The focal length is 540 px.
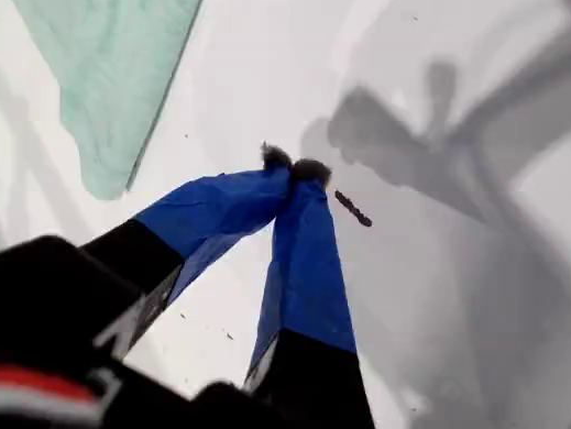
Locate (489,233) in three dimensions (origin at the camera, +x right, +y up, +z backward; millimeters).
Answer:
(61, -6, -162)

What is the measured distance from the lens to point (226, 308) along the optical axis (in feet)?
0.873

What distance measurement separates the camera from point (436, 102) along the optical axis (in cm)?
16.3

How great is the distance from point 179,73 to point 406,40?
12.0 cm

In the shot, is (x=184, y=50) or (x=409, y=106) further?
(x=184, y=50)

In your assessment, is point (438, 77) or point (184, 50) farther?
point (184, 50)

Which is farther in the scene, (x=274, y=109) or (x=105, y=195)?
(x=105, y=195)

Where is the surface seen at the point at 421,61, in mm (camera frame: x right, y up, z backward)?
(41, 46, -163)

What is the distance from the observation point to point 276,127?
8.36 inches

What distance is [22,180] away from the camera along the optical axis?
42.6 cm

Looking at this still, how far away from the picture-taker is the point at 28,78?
1.221ft

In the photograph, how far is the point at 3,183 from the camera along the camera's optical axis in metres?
0.460

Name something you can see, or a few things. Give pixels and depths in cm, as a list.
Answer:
- shirt (100, 51): 27.9 cm

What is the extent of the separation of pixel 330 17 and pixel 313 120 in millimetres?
36

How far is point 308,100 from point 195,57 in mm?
68

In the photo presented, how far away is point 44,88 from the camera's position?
0.356m

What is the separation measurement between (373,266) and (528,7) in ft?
0.313

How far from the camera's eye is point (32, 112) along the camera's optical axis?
380 mm
